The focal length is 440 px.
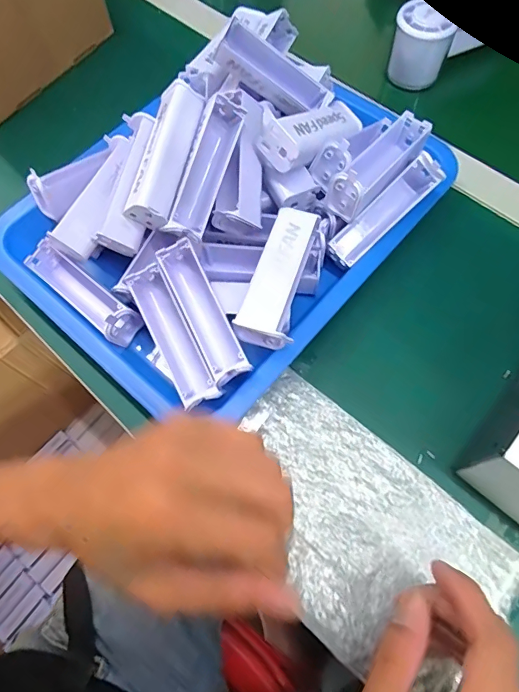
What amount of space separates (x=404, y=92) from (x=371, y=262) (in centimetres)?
28.1

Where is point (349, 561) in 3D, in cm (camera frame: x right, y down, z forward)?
(5.8, 13.9, 28.5)

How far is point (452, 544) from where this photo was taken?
28.7 centimetres

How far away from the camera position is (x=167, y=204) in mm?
310

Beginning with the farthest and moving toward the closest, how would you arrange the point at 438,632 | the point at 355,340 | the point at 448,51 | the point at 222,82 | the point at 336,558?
the point at 448,51
the point at 222,82
the point at 355,340
the point at 336,558
the point at 438,632

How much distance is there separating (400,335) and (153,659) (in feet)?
1.203

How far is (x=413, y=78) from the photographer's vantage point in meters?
0.468

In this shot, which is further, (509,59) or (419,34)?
(509,59)

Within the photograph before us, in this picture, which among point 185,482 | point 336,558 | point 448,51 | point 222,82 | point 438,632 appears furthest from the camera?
point 448,51

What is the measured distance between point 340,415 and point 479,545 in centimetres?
12.0

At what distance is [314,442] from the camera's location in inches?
12.41

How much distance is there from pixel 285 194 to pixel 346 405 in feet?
0.562

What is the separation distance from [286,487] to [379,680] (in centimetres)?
10.3

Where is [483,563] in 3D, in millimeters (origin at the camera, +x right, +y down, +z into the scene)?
(143, 139, 283)

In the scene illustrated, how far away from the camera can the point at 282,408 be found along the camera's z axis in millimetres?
325

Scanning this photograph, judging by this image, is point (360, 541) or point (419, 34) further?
point (419, 34)

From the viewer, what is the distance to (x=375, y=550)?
288mm

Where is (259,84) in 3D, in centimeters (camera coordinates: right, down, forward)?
(0.0, -21.8, 36.8)

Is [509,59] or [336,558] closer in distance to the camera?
[336,558]

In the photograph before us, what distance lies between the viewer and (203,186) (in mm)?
342

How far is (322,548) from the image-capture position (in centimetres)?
28.8

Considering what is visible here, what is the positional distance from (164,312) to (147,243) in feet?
0.186

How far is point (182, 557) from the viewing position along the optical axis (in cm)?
19.3
